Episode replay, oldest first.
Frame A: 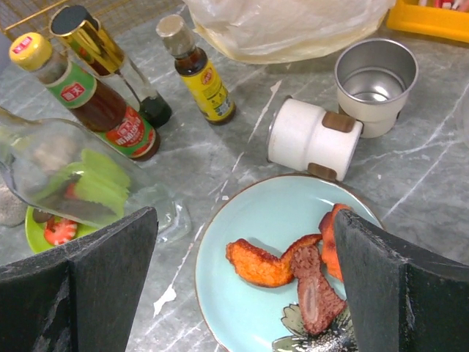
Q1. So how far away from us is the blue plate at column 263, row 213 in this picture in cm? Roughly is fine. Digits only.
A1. 35

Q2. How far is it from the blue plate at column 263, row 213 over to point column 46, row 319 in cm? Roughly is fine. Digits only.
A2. 29

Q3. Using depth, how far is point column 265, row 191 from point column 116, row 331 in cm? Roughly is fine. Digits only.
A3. 26

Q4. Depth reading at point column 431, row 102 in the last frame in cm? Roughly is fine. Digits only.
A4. 35

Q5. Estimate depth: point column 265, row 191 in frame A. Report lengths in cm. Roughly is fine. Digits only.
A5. 35

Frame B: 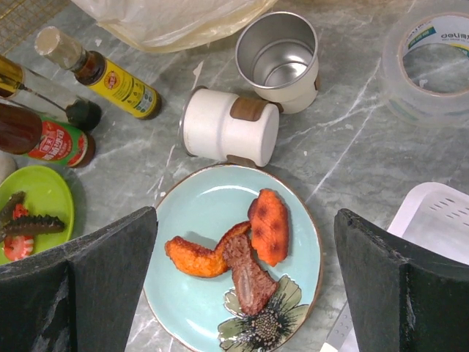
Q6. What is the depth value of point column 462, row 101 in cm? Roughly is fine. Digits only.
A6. 26

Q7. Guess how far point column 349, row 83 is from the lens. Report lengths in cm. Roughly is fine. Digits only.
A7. 34

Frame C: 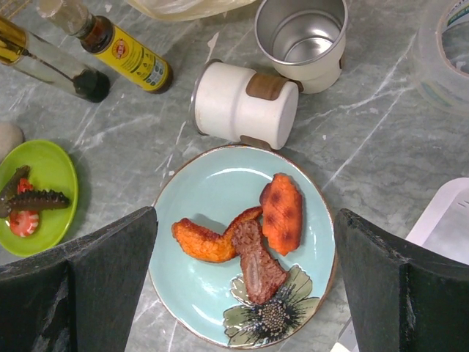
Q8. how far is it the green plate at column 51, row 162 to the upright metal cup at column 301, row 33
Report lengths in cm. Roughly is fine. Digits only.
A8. 36

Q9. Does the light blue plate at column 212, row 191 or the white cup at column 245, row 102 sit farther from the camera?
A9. light blue plate

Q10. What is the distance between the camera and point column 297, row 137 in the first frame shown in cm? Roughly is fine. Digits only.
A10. 31

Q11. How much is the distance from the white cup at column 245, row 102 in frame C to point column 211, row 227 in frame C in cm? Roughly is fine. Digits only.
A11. 14

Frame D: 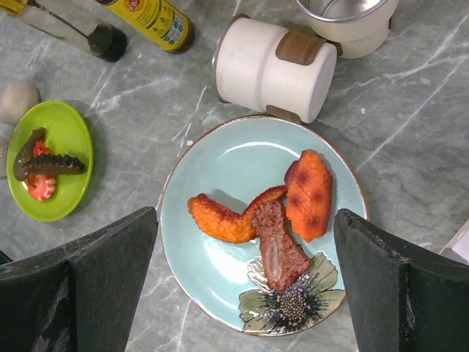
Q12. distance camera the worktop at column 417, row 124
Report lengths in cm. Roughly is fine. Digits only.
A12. 25

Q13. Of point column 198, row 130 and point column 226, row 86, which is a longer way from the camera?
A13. point column 198, row 130

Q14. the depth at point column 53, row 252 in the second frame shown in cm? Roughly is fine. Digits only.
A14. 9

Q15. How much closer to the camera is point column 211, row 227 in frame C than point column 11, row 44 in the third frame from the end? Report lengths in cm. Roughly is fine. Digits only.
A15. 20

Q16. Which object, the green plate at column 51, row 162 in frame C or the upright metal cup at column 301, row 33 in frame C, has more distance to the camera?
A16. green plate

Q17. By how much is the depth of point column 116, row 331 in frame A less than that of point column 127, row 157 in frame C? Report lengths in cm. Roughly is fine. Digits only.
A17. 29

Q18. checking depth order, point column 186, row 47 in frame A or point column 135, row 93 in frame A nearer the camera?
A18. point column 186, row 47 in frame A

